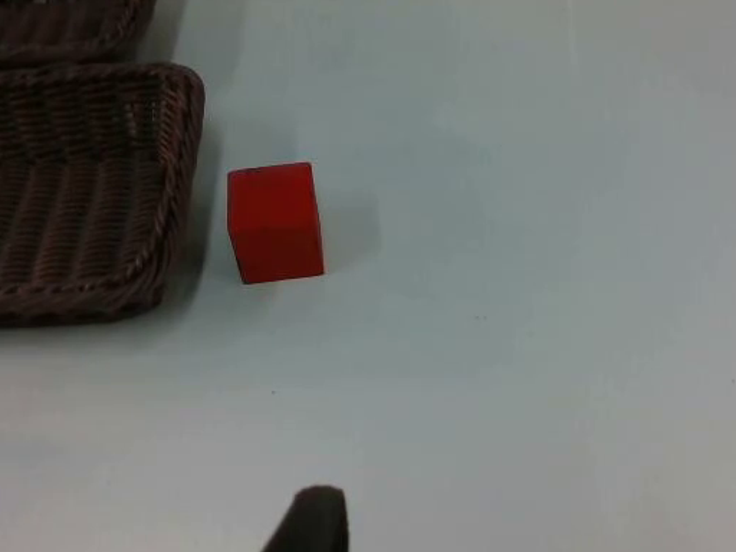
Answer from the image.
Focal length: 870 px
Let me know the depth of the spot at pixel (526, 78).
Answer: 63.2 centimetres
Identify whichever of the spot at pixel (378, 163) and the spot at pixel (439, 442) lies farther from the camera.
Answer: the spot at pixel (378, 163)
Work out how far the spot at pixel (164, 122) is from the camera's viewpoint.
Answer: 55.6 centimetres
